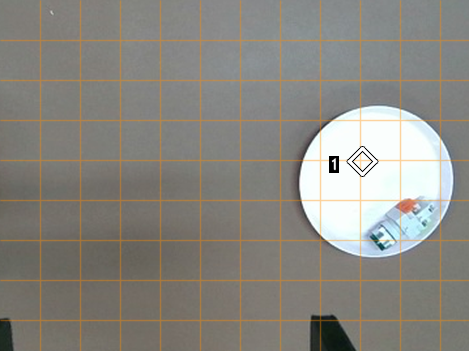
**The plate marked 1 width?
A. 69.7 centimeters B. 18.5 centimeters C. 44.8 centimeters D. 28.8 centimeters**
B

